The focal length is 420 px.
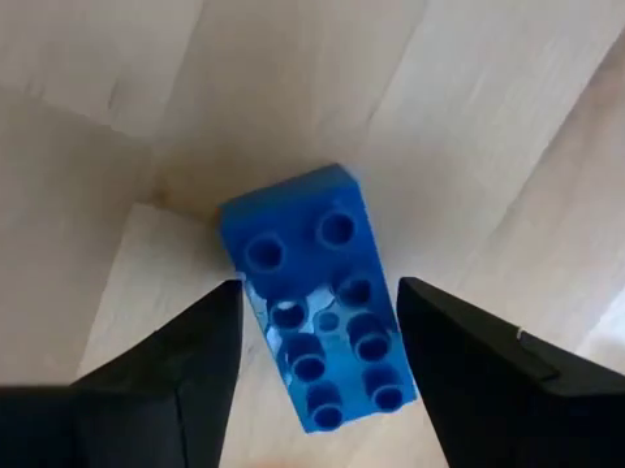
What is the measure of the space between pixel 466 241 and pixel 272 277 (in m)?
0.06

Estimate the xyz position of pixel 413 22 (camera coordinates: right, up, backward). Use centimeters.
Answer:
(2.3, 5.0, -10.1)

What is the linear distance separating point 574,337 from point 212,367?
0.12 m

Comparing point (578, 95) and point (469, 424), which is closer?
point (469, 424)

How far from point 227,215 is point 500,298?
0.281ft

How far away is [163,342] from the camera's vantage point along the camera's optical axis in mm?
69

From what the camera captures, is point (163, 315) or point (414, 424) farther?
point (414, 424)

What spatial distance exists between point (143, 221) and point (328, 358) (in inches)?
2.36

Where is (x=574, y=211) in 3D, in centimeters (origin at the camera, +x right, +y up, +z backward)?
(7.3, 0.6, -12.5)

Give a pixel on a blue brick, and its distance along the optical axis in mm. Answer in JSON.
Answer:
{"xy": [319, 312], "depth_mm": 106}

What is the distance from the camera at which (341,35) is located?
100 millimetres

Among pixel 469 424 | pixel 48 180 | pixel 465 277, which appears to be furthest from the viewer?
pixel 465 277

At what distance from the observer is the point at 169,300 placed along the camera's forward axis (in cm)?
11.7

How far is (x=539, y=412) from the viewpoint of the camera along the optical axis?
6.0 centimetres

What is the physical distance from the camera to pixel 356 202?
0.10m

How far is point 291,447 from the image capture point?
14.2 centimetres

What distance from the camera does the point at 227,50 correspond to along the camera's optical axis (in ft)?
0.32

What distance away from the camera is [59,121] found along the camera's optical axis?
0.318 feet
